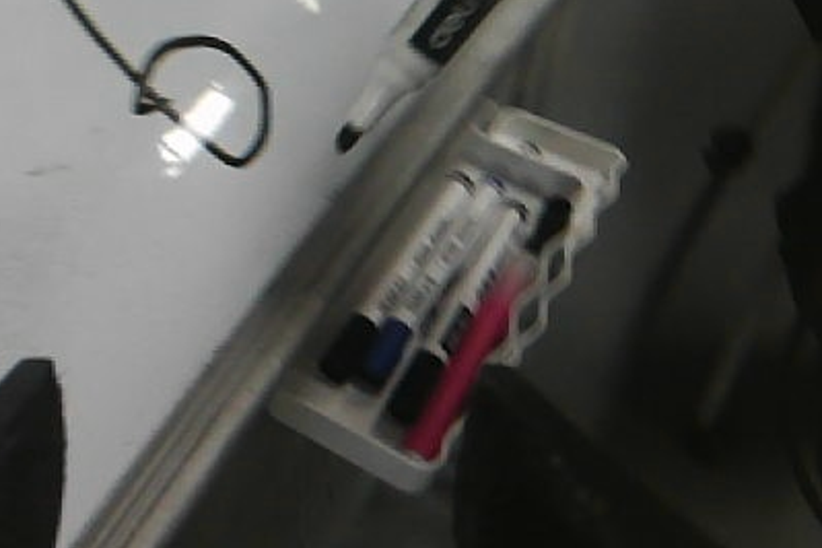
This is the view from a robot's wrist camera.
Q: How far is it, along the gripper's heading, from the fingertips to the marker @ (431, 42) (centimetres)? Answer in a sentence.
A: Moving straight along its axis, the tool tip reaches the level of the marker @ (431, 42) after 12.1 centimetres.
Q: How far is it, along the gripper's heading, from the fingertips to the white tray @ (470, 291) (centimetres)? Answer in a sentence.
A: Moving straight along its axis, the tool tip reaches the level of the white tray @ (470, 291) after 34.1 centimetres.
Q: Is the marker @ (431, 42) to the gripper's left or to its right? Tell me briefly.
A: Measured against the claw, the marker @ (431, 42) lies right.
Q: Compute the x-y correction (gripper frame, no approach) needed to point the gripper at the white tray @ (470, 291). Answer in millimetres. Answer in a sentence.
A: Move the gripper 106 millimetres to the right and 169 millimetres down.
